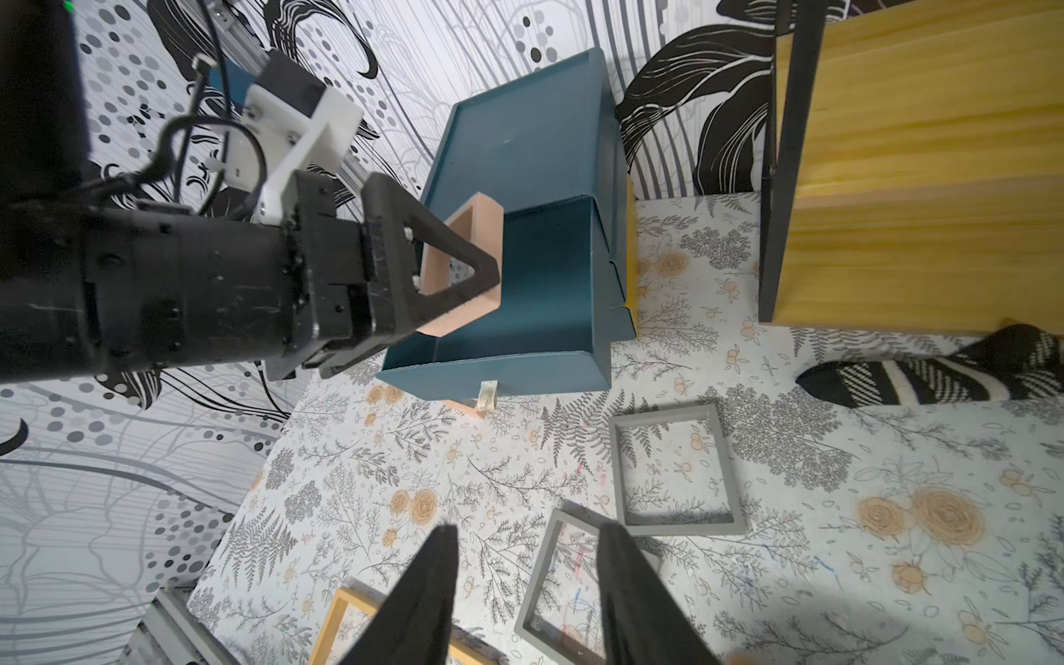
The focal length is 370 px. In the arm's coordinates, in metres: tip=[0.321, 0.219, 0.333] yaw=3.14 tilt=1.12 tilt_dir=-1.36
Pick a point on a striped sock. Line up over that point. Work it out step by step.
Striped sock: at (934, 374)
Going straight down, the gripper lands at: (669, 595)
Error right in the picture ≈ 0.245 m
Error up in the picture ≈ 0.141 m
Picture right, in the arm's axes = (cos(yaw), sin(yaw)) = (cos(3.14), sin(3.14)) = (-1.000, 0.002)
Picture up, in the arm's axes = (-sin(yaw), cos(yaw)) = (-0.002, -1.000)
Move = error right · picture right + error up · picture up = 0.245 · (-1.000, 0.002) + 0.141 · (-0.002, -1.000) = (-0.245, -0.141) m
Goal = tip + move = (0.321, 0.219) + (-0.245, -0.141) = (0.076, 0.078) m
Distance to move = √((-0.245)² + (-0.141)²) = 0.283 m
Lined up to begin with (within 0.02 m)? 0.283 ≥ 0.02, so no
